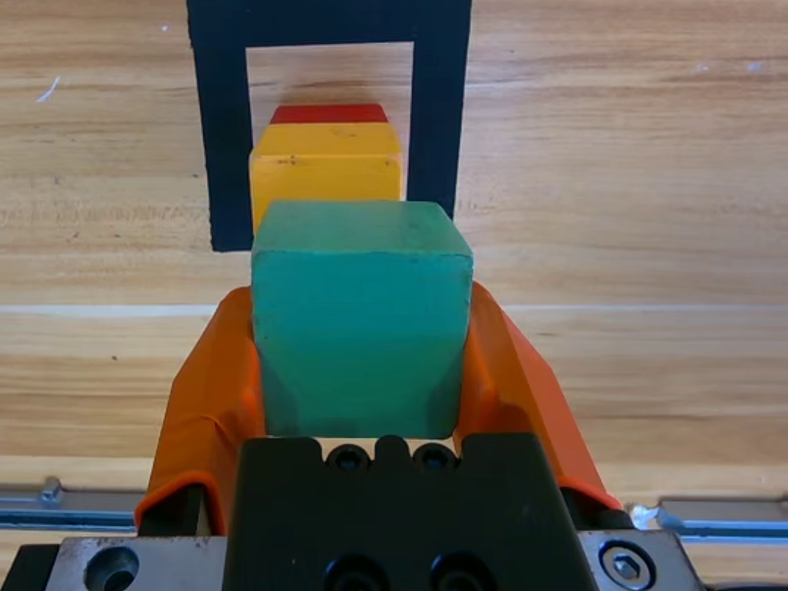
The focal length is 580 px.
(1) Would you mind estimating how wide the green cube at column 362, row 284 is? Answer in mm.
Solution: Around 42 millimeters across.
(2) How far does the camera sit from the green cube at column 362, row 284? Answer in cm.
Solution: 11.0 centimeters.
